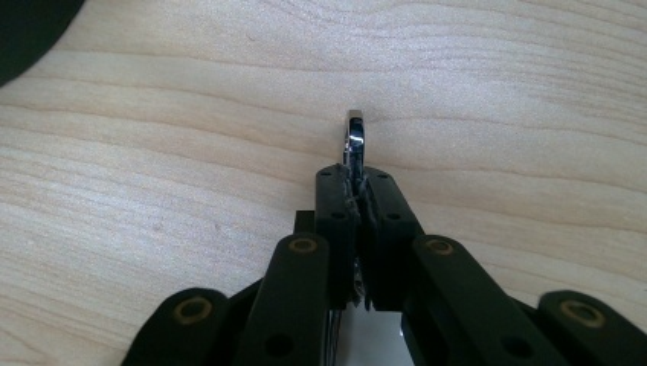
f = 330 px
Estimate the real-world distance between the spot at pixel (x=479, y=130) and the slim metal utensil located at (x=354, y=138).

I'd say 45 millimetres.

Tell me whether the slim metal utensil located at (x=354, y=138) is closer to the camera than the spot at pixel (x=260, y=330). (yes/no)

no

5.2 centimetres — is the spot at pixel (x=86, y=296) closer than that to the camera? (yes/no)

no

